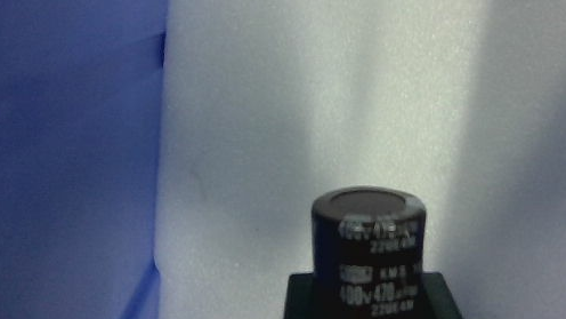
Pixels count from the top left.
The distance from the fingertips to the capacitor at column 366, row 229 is 1.6 inches.
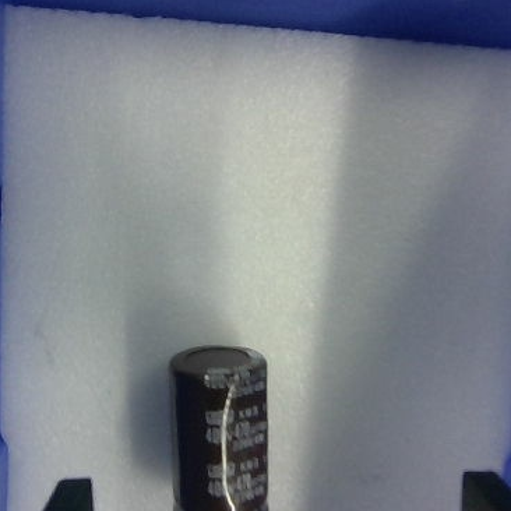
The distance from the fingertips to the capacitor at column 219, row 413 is 1.5 inches.
